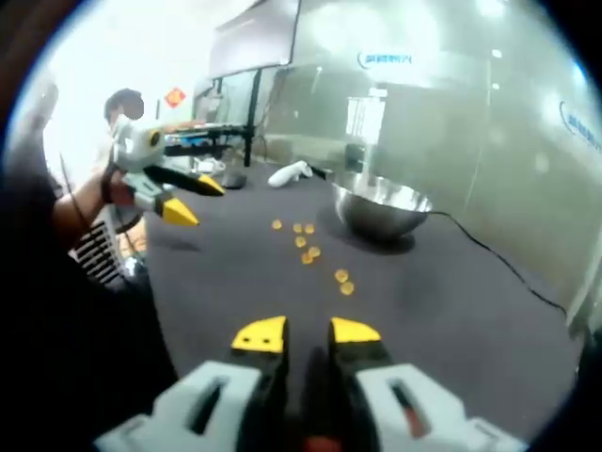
Behind point (303, 377), at a greater camera distance, sits point (276, 64), by 41.8cm.
The front-to-back separation from point (180, 328) back to point (431, 329) is 3.6cm.
From the viewpoint of this photo, point (438, 164) is 51.5cm away.
The depth of point (145, 161) is 21.0cm.
By my estimate, point (306, 347) is 14.9cm from the camera.
The distance of point (438, 164) from point (145, 161) is about 74.2cm.
